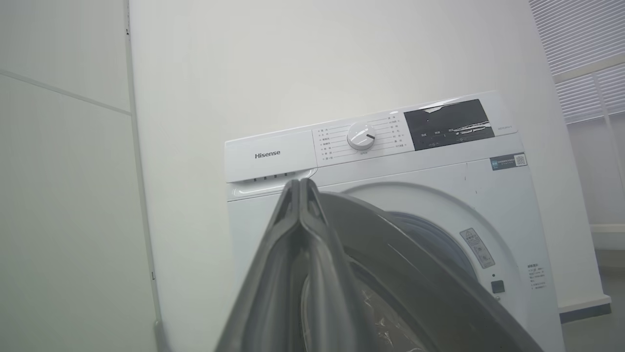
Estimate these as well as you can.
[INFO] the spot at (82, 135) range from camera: 34 inches
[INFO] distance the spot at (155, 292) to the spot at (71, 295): 15 inches
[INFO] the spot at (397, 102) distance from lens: 42 inches
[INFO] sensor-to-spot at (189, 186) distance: 46 inches
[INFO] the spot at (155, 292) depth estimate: 44 inches
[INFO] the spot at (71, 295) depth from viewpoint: 30 inches
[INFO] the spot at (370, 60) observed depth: 44 inches
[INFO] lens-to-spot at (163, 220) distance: 46 inches
